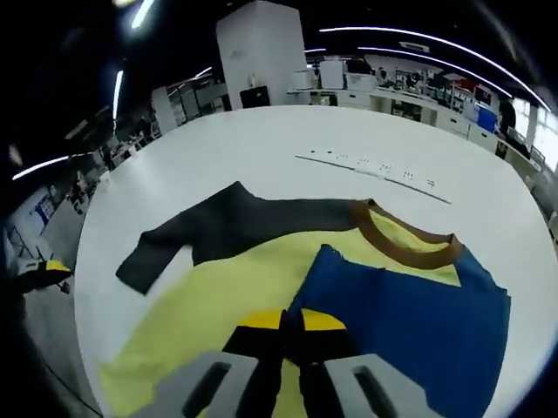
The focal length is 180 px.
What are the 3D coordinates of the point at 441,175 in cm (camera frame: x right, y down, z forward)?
(29.8, -9.3, 25.4)

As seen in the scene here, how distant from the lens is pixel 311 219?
0.682 feet

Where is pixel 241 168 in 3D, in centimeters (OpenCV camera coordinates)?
(-9.1, -10.9, 34.5)

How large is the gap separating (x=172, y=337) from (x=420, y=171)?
438 millimetres

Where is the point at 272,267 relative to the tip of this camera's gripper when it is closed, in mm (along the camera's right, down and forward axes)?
(-25, -14, 41)

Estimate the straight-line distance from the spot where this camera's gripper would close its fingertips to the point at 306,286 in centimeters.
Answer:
1.7

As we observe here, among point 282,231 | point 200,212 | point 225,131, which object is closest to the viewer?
point 282,231

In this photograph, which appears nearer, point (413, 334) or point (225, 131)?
point (413, 334)

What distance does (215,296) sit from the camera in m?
0.15

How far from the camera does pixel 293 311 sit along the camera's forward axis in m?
0.13

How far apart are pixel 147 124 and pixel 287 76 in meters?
4.12

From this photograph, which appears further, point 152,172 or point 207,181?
point 152,172

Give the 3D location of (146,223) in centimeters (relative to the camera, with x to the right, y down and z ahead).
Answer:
(-25.8, 0.0, 26.7)

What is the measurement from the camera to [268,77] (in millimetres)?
1847

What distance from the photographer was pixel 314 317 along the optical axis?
9.7 centimetres

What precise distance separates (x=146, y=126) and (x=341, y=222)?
5616mm

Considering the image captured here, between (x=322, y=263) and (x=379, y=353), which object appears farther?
(x=322, y=263)

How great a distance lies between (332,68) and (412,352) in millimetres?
2275

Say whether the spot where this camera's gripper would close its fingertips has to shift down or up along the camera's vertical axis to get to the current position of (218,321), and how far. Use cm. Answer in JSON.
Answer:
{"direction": "down", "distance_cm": 2.9}

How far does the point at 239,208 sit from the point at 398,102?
445.9 cm

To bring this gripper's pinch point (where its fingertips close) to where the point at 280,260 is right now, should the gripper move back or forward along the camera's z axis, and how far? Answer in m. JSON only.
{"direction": "forward", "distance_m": 0.045}

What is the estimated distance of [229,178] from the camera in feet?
1.06

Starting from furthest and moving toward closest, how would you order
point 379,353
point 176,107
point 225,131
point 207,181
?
point 176,107 → point 225,131 → point 207,181 → point 379,353

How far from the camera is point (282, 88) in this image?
1994 mm

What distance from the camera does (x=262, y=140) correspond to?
45.1 cm

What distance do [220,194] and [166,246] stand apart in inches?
4.31

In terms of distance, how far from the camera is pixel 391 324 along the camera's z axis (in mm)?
111
